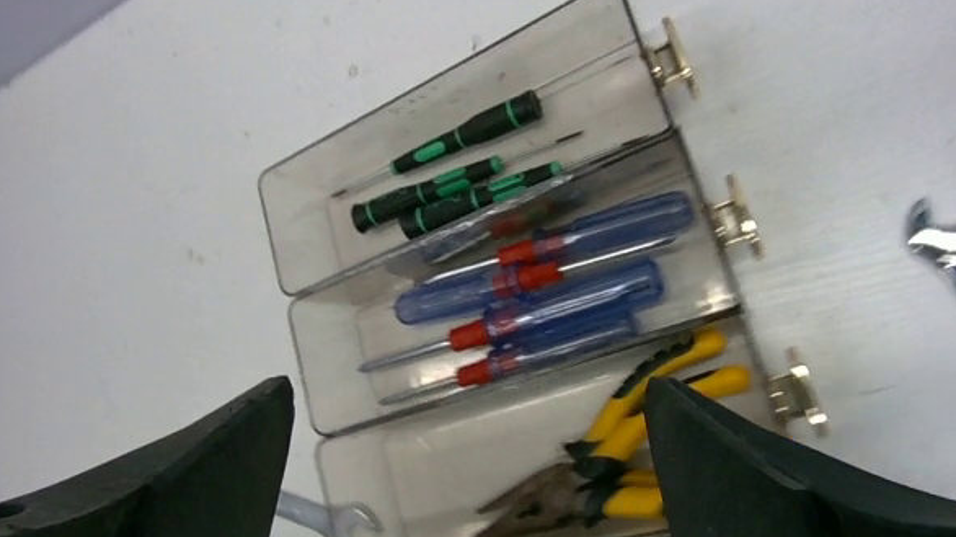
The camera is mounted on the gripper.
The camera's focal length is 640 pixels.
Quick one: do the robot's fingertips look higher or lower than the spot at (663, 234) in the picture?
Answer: lower
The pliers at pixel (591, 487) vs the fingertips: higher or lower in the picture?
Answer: lower
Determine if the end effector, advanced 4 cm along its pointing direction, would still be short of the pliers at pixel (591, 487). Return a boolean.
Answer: true
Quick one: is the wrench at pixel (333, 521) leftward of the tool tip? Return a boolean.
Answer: true
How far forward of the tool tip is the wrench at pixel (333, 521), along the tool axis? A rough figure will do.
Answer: 8 cm
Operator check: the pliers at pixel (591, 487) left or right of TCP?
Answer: right
